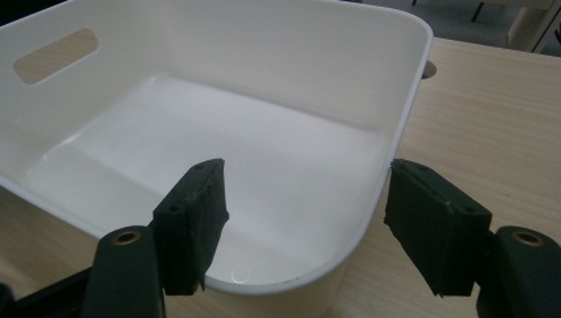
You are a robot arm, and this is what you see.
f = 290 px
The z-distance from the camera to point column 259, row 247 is 18.3 centimeters.
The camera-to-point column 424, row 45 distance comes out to 17.2 centimeters.
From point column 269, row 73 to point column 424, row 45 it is 12.9 centimeters.
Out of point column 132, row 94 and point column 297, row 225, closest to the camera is point column 297, row 225.
